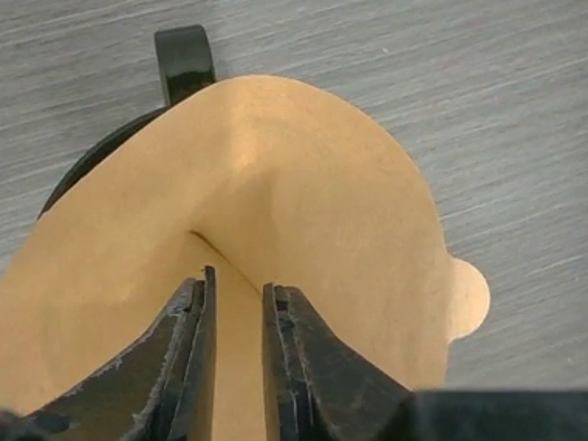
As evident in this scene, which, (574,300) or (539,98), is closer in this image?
(539,98)

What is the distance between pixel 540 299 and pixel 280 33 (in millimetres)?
233

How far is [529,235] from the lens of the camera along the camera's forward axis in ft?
1.383

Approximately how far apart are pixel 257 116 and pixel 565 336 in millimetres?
353

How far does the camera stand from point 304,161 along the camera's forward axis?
0.162 meters

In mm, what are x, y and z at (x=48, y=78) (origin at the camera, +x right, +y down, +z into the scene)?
(-130, -76, 346)

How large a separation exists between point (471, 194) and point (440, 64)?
3.15 inches

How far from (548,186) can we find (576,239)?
0.041m

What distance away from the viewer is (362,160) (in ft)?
0.513

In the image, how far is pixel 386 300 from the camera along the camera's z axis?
0.160 metres

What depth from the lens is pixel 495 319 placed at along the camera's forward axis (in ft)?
1.409

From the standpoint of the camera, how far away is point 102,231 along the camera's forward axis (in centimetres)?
15.2

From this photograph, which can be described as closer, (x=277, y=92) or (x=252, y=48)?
(x=277, y=92)

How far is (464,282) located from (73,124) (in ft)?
0.859

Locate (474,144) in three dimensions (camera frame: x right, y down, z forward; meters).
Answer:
(0.106, -0.045, 0.402)

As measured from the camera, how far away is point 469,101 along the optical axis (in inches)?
15.55

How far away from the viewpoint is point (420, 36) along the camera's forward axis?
0.381m

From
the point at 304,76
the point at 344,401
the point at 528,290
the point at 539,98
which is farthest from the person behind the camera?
the point at 528,290

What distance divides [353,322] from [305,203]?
31 mm

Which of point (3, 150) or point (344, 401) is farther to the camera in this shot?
point (3, 150)

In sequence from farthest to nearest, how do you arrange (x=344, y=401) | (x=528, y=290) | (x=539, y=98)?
(x=528, y=290) > (x=539, y=98) > (x=344, y=401)

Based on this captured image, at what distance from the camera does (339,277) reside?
165mm

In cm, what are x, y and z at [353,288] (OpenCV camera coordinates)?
(1.4, 1.6, 16.4)
